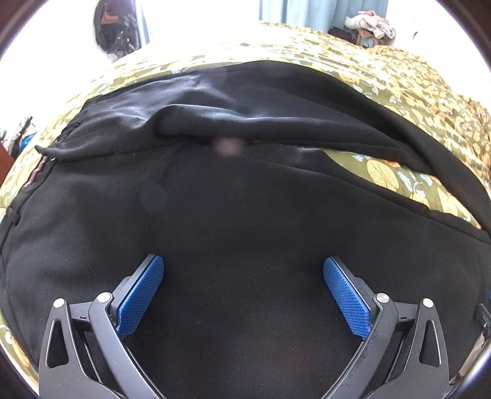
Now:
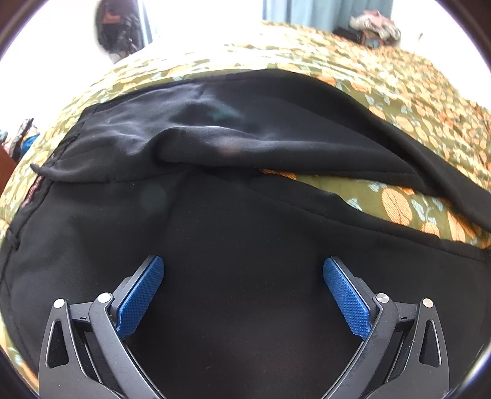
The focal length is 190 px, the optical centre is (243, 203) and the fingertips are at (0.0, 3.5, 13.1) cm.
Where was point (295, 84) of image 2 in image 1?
[285, 73]
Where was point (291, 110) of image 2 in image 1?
[280, 94]
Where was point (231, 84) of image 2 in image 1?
[226, 75]
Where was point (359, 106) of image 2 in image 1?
[346, 87]
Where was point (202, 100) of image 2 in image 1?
[199, 88]
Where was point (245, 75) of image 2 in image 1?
[239, 66]
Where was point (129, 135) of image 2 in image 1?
[132, 115]
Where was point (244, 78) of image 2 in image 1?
[238, 70]
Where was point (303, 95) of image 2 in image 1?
[293, 83]
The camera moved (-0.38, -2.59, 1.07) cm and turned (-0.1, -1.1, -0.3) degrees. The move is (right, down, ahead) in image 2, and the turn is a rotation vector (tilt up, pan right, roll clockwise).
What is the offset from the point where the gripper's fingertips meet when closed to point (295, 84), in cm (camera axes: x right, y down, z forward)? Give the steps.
Match in image 1: (285, 73)
Lens distortion: too large to triangulate
Depth by eye ≈ 18.5 cm
Right of the camera ≈ 6.1 cm
Down from the camera ≈ -14.0 cm
Offset = (right, down, depth) − fingertips = (6.1, -14.0, 18.5) − (0.0, 3.5, 13.1) = (6.1, -17.5, 5.4) cm
Between the fingers? no
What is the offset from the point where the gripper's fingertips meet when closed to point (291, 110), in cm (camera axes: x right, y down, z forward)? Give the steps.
Match in image 1: (280, 94)
Lens distortion: too large to triangulate
Depth by eye ≈ 17.2 cm
Right of the camera ≈ 4.9 cm
Down from the camera ≈ -9.4 cm
Offset = (right, down, depth) − fingertips = (4.9, -9.4, 17.2) − (0.0, 3.5, 13.1) = (4.9, -12.9, 4.1) cm
Between the fingers? no
